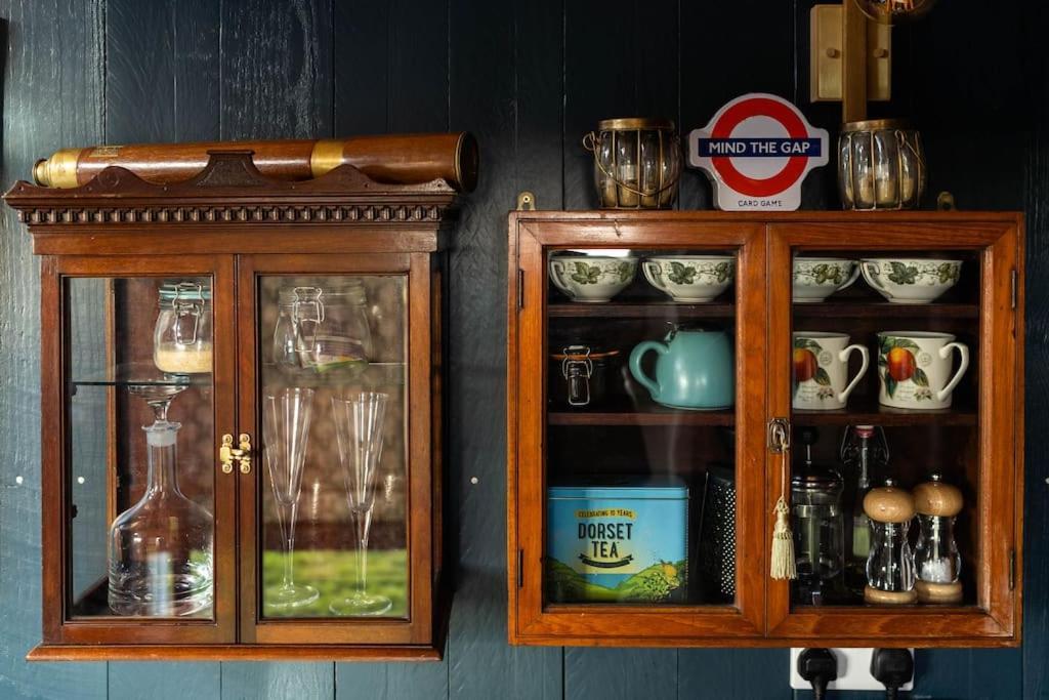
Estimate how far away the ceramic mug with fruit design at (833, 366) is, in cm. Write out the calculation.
Edge pixels: (830, 332), (830, 411)
Real size ≈ 12.3 cm
Size in the image = 411 - 332 = 79 px
Focal length ≈ 1110 px
Depth = focal length × real size / size in the image = 1110 × 12.3 / 79 = 172.8 cm
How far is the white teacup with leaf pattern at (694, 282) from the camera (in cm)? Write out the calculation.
Edge pixels: (643, 274), (734, 274)
Real size ≈ 14.0 cm
Size in the image = 734 - 643 = 91 px
Depth = focal length × real size / size in the image = 1110 × 14.0 / 91 = 170.8 cm
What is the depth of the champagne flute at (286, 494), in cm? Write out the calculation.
Edge pixels: (290, 387), (291, 609)
Real size ≈ 34.5 cm
Size in the image = √((291 - 290)² + (609 - 387)²) = 222 px
Depth = focal length × real size / size in the image = 1110 × 34.5 / 222 = 172.5 cm
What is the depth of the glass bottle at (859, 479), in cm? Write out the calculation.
Edge pixels: (861, 423), (861, 586)
Real size ≈ 25.8 cm
Size in the image = 586 - 423 = 163 px
Depth = focal length × real size / size in the image = 1110 × 25.8 / 163 = 175.7 cm
